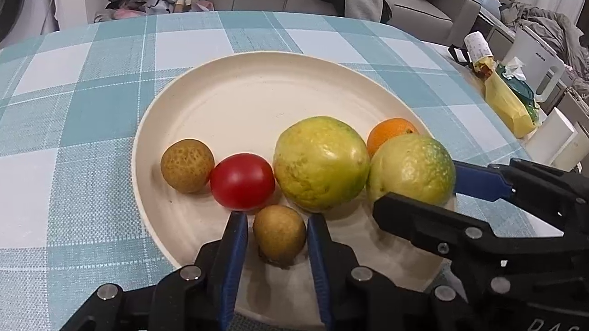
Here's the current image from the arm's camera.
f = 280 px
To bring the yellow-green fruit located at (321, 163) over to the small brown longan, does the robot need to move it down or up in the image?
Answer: down
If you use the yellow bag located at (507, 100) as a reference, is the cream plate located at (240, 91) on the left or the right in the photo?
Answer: left
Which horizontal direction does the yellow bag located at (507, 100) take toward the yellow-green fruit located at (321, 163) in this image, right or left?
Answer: left
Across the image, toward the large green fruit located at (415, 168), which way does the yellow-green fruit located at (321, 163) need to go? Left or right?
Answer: right
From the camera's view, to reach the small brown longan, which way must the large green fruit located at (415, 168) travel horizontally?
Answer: left
